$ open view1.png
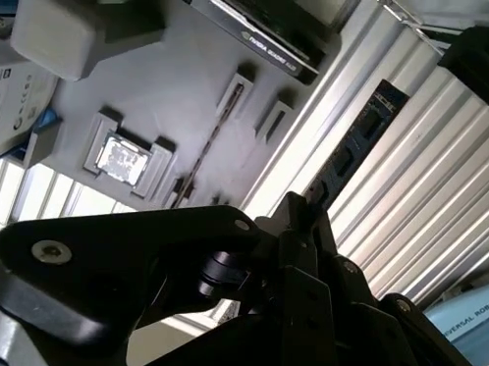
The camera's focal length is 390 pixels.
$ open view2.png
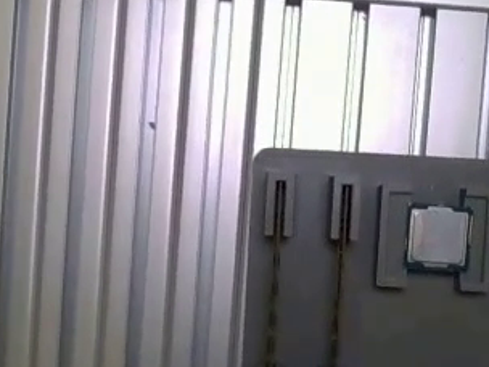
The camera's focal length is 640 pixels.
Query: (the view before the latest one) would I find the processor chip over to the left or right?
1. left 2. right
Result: 1.
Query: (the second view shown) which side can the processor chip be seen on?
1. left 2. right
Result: 2.
